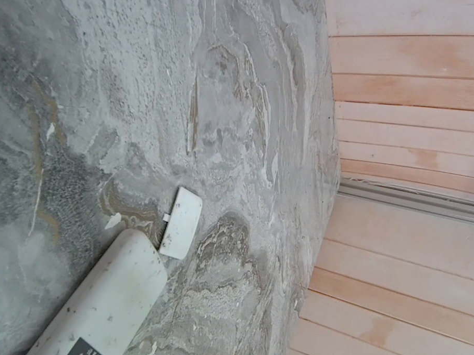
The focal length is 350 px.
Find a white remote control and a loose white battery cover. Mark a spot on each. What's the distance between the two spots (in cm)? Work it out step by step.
White remote control: at (90, 330), depth ~ 18.9 cm
Loose white battery cover: at (181, 222), depth ~ 26.4 cm
Gap in the image plane ~ 6.6 cm
Depth gap = 26.4 - 18.9 = 7.5 cm
Straight-line distance = sqrt(gap in the image plane**2 + depth gap**2) = sqrt(6.6**2 + 7.5**2) = 10.0 cm
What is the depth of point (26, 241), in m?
0.16
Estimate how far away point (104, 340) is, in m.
0.20
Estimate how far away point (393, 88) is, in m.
0.58
